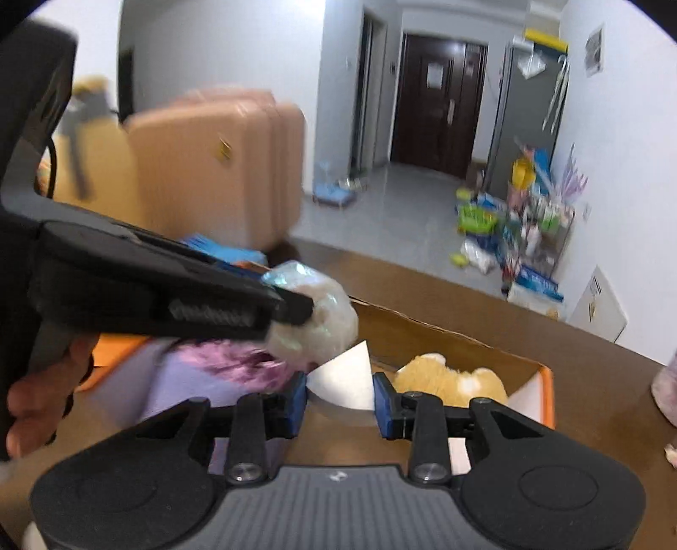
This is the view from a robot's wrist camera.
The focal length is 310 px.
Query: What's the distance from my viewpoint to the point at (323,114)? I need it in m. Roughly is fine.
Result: 2.4 metres
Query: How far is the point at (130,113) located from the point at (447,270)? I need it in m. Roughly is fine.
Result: 4.2 metres
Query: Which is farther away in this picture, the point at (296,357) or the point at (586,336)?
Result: the point at (586,336)
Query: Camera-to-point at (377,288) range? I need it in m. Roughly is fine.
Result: 0.4 metres
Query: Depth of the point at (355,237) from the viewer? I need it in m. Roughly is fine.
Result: 2.3 metres
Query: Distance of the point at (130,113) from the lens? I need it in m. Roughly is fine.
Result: 2.8 metres
